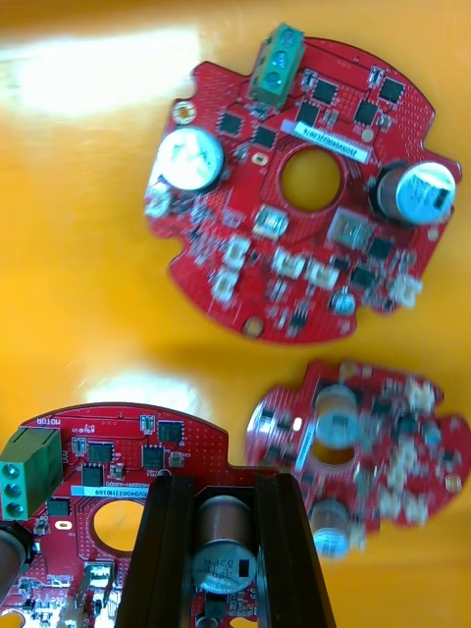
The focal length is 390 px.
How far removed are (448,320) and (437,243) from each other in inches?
1.43

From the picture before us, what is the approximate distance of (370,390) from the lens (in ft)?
0.482

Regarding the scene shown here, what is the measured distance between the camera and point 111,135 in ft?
0.391

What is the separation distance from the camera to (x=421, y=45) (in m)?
0.107

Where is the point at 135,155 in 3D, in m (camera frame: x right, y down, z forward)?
(-0.029, -0.047, 0.121)

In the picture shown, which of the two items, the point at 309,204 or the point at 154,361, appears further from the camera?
the point at 154,361

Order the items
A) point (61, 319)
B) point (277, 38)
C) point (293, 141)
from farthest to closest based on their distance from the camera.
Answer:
point (61, 319) > point (293, 141) > point (277, 38)

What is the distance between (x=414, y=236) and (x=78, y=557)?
0.457 ft

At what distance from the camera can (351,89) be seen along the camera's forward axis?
0.109 m

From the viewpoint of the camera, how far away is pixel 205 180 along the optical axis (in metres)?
0.100

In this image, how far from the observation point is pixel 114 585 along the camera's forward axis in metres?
0.112

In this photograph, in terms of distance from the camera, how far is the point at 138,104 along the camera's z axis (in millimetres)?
115

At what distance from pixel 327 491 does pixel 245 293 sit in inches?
4.20

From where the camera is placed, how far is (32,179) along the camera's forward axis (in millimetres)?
126

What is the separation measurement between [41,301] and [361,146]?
123 millimetres

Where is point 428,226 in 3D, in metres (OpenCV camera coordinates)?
(0.063, -0.024, 0.119)

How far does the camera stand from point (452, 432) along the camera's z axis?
0.148 metres

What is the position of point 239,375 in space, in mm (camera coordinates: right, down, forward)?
(6, 29, 156)

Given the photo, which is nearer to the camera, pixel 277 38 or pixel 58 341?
pixel 277 38

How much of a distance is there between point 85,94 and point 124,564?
140mm

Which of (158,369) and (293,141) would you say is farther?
(158,369)

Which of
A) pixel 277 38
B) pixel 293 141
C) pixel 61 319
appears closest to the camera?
pixel 277 38

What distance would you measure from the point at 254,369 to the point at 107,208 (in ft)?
0.268
